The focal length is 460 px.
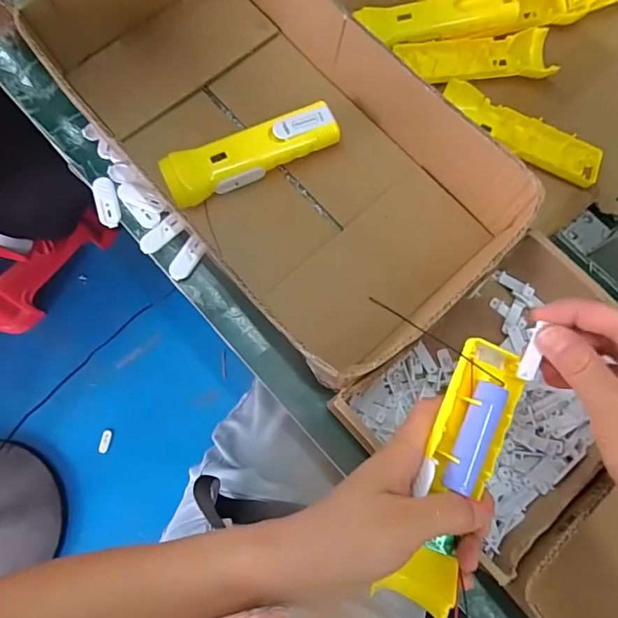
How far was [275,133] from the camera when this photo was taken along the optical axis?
0.41m

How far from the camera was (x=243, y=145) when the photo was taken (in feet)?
1.39

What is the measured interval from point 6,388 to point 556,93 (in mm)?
1335

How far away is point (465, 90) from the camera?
449mm

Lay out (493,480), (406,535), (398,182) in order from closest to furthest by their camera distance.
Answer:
(406,535) → (493,480) → (398,182)

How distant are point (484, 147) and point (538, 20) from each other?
0.751 ft

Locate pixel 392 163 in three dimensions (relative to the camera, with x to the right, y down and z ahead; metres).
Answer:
(0.079, -0.137, 0.438)

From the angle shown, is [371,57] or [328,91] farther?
[328,91]

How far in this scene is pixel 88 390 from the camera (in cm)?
107.6

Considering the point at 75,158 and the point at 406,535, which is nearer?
the point at 406,535

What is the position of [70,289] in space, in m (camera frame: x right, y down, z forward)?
(-0.614, -0.050, 1.199)

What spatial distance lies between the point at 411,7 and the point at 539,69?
142 mm

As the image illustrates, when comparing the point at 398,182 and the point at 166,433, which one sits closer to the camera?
the point at 398,182

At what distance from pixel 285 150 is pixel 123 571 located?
1.122 ft

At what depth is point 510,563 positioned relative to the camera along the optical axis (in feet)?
1.03

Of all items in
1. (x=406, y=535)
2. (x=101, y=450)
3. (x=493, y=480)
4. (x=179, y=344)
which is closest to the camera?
(x=406, y=535)

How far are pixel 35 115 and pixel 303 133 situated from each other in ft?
0.93

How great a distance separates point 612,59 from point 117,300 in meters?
1.12

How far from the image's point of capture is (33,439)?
0.98 metres

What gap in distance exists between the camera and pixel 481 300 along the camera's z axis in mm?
421

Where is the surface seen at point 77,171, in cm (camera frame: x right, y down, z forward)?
(-22.5, -13.4, 45.2)

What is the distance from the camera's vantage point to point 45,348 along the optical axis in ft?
3.94

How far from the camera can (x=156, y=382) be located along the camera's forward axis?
1.18 meters
